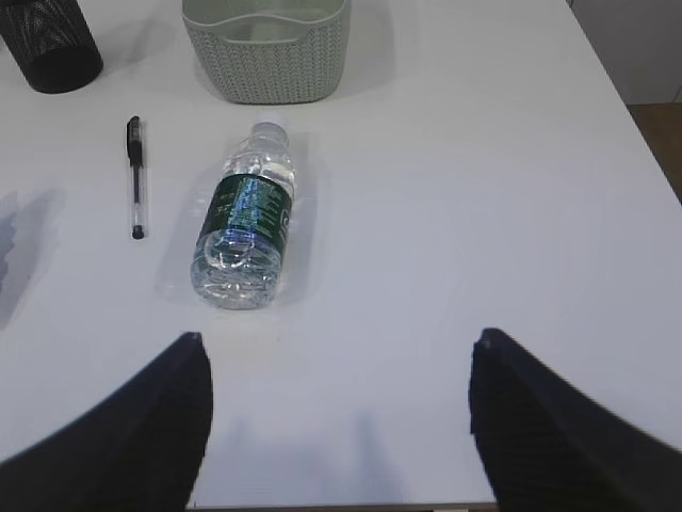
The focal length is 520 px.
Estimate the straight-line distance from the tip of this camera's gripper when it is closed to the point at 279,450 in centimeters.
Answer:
22.8

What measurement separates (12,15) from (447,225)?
0.44 metres

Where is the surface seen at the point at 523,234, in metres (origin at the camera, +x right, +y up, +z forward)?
(0.143, 0.002, 0.415)

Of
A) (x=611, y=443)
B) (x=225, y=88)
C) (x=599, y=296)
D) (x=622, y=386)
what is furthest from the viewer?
(x=225, y=88)

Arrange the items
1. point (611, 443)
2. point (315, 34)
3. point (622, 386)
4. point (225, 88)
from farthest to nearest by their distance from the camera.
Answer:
point (225, 88), point (315, 34), point (622, 386), point (611, 443)

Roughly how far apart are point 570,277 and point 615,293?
1.23 inches

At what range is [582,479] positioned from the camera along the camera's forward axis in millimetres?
70

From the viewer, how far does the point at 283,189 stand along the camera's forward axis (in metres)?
0.39

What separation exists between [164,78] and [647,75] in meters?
1.37

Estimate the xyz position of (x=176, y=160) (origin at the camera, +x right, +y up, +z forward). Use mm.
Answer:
(-153, 69, 482)

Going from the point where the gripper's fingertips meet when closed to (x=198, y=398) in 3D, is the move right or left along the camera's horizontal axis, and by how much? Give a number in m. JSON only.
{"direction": "left", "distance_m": 0.028}

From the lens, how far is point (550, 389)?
0.294ft

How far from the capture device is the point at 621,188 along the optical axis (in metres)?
0.44

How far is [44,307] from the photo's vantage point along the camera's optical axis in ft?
1.28

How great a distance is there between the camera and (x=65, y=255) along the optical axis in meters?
0.42

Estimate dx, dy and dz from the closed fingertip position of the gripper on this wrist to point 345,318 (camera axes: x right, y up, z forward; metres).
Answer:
(0.003, -0.034, 0.254)

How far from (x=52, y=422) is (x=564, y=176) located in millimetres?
426

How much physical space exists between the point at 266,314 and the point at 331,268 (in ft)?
0.20

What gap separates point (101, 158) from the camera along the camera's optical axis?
0.49 meters

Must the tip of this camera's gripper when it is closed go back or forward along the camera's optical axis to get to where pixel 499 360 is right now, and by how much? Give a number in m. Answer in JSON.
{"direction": "back", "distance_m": 0.021}

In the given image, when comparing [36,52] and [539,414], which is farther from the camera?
[36,52]

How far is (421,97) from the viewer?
52.3 cm

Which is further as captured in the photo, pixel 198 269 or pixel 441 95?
pixel 441 95

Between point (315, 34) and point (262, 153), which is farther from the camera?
point (315, 34)

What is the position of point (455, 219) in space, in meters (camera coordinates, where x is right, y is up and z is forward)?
(0.092, 0.014, 0.427)

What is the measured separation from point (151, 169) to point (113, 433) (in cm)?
43.1

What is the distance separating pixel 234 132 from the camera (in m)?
0.50
